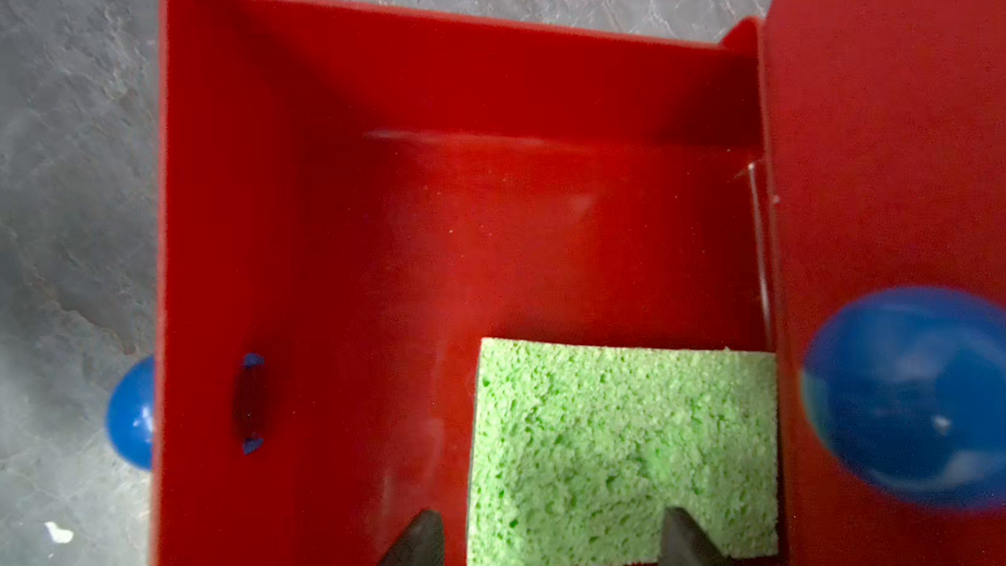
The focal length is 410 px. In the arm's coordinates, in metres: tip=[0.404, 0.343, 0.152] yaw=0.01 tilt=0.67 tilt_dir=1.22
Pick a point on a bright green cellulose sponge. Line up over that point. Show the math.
Bright green cellulose sponge: pixel (610, 432)
Where the gripper would land: (524, 485)
Offset right in the picture ≈ 0.029 m
Offset up in the picture ≈ 0.015 m
Picture right, in the arm's axes = (cos(yaw), sin(yaw)) = (cos(0.01), sin(0.01)) = (1.000, 0.010)
Picture up, in the arm's axes = (-sin(yaw), cos(yaw)) = (-0.010, 1.000)
Move = offset right × picture right + offset up × picture up = 0.029 × (1.000, 0.010) + 0.015 × (-0.010, 1.000) = (0.029, 0.015) m
Target = tip + move = (0.404, 0.343) + (0.029, 0.015) = (0.433, 0.358) m
Length of the move = √(0.029² + 0.015²) = 0.033 m
Lined up before the move (within 0.02 m)? 0.033 ≥ 0.02, so no
